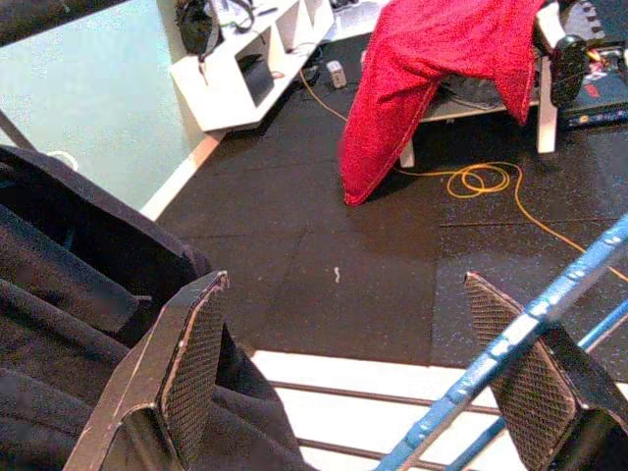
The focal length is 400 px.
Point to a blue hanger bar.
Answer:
(510,343)

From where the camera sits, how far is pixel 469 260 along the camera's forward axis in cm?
104.7

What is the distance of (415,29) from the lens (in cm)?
109.4

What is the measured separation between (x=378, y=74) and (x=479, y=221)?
508mm

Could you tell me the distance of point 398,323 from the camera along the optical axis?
3.207 ft

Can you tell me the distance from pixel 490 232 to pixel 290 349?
24.71 inches

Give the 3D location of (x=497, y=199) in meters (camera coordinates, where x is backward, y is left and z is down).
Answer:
(-1.185, -0.551, -0.094)

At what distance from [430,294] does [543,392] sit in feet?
3.20

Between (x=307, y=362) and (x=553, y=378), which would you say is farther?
(x=307, y=362)

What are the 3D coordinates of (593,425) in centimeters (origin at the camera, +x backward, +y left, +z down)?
(-6.5, -4.6, 3.2)

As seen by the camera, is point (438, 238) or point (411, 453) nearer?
point (411, 453)

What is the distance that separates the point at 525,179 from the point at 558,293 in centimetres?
128.4

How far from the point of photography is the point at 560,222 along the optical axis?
3.417 feet

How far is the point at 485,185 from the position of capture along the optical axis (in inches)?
49.17

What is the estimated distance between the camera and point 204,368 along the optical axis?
8.7cm

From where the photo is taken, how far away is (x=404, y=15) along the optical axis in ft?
3.93

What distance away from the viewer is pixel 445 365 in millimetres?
861
